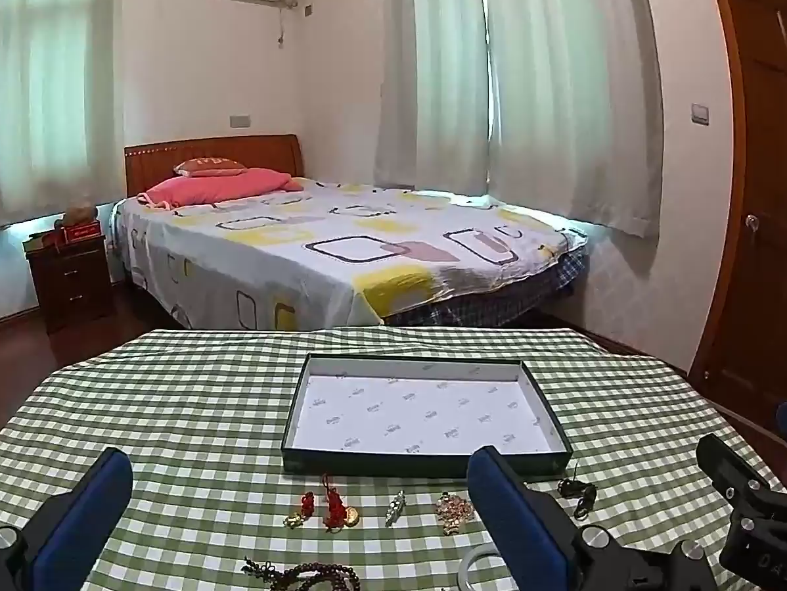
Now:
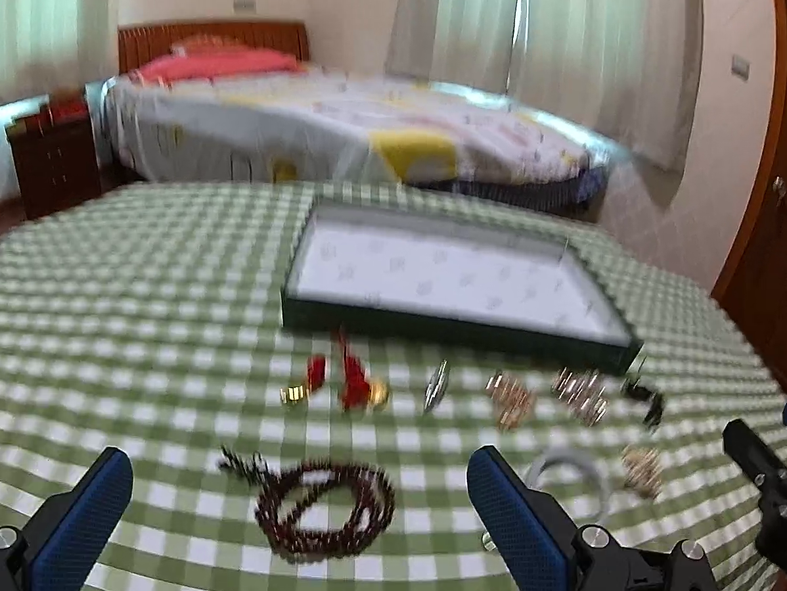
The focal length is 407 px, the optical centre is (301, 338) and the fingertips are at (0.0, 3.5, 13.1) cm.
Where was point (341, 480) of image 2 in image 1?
[324, 575]
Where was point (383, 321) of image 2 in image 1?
[359, 462]
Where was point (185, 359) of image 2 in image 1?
[215, 495]
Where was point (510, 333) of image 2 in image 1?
[460, 461]
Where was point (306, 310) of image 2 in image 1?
[301, 458]
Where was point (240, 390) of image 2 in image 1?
[255, 517]
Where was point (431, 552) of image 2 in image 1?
out of view
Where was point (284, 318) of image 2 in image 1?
[285, 463]
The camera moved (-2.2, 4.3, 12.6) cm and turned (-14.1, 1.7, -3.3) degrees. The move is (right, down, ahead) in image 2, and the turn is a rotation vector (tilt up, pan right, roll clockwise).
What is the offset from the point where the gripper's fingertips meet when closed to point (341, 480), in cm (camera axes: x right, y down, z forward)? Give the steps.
Match in image 1: (324, 575)
Lens distortion: noticeable, but triangulation still works here
Without the rotation = (324, 575) rotated by (14.1, -1.7, 3.3) degrees = (301, 456)
Shift in x = 301 − 341 = -40 px
Pixels from centre = 301 − 301 = 0 px
Depth = (focal length × move right − pixels from centre × move ahead) ÷ shift = (407 × (-2.2) − 0 × 12.6) ÷ (-40) = (-895.4 − 0) ÷ (-40) = -895.4 ÷ (-40) = 22.4 cm
Right of the camera ≈ 2.3 cm
Down from the camera ≈ 8.2 cm
From the fingertips = (right, down, depth) − fingertips = (2.3, 8.2, 22.4) − (0.0, 3.5, 13.1) = (2.3, 4.7, 9.3) cm
Would closing now pinch that exact spot? no
